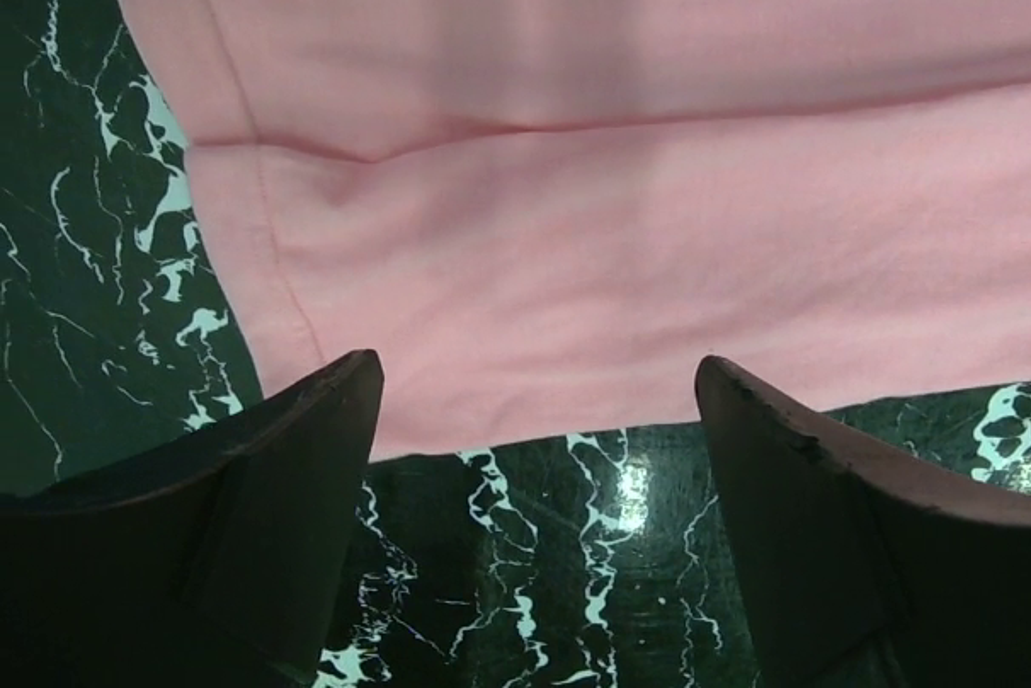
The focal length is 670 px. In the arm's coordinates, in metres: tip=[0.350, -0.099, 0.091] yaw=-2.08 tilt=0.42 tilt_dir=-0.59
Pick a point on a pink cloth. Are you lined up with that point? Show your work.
Pink cloth: pixel (550, 138)
Where the gripper would land: (532, 238)
Gap right in the image ≈ 0.005 m
Gap up in the image ≈ 0.034 m
Image right, in the arm's axes = (cos(yaw), sin(yaw)) = (cos(-2.08), sin(-2.08)) = (-0.487, -0.873)
Image up, in the arm's axes = (-sin(yaw), cos(yaw)) = (0.873, -0.487)
Move = gap right × image right + gap up × image up = 0.005 × (-0.487, -0.873) + 0.034 × (0.873, -0.487) = (0.027, -0.021) m
New position = tip + move = (0.350, -0.099) + (0.027, -0.021) = (0.377, -0.120) m
Distance to move = √(0.027² + (-0.021)²) = 0.034 m
Lined up (within 0.02 m)? 0.034 ≥ 0.02, so no
